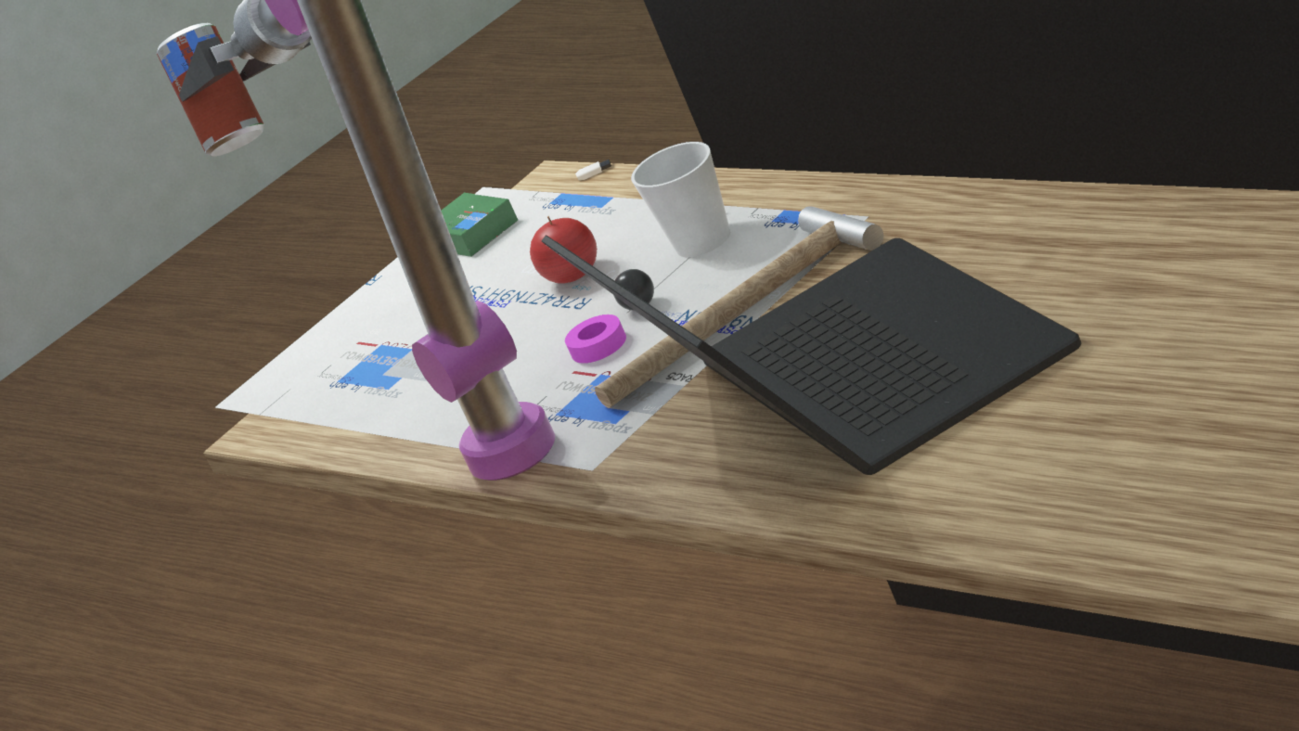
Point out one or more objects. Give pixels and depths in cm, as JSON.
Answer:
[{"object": "laptop", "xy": [876, 351], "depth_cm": 299.0}, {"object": "plug", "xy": [593, 170], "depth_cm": 360.5}]

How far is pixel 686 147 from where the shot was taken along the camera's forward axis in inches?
131.82

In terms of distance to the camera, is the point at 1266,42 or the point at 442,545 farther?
the point at 442,545

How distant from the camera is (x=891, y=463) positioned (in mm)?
2831

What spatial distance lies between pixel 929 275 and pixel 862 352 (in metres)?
0.131

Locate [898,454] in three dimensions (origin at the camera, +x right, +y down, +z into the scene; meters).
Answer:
(0.221, 0.079, 2.830)

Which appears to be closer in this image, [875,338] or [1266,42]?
[875,338]

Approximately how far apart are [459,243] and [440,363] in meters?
0.550

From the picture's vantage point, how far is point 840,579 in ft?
14.204

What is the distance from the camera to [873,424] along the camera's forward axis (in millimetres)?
2876

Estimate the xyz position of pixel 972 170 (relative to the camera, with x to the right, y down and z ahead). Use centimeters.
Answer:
(36.7, -22.2, 362.0)

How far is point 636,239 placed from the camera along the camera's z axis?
3424 millimetres

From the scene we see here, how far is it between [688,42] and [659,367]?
2.549ft

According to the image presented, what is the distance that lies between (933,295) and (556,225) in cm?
50.1

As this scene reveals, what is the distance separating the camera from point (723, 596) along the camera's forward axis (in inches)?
173.36

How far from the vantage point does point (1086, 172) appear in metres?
3.504

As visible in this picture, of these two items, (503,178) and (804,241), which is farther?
(503,178)

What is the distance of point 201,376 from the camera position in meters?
5.684
